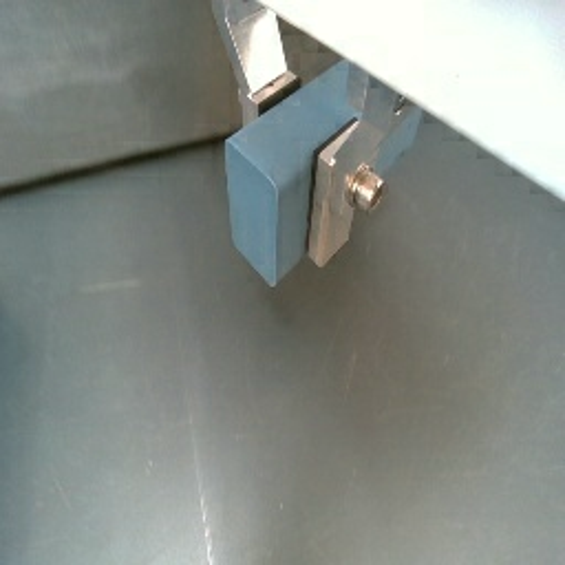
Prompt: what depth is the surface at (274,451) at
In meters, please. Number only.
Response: 0.142

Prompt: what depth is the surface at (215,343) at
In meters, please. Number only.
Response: 0.164

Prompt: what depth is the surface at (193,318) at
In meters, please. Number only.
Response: 0.170

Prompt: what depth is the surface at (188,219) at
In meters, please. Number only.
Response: 0.199

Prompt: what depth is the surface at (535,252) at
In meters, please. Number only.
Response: 0.193

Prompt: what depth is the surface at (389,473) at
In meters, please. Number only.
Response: 0.138

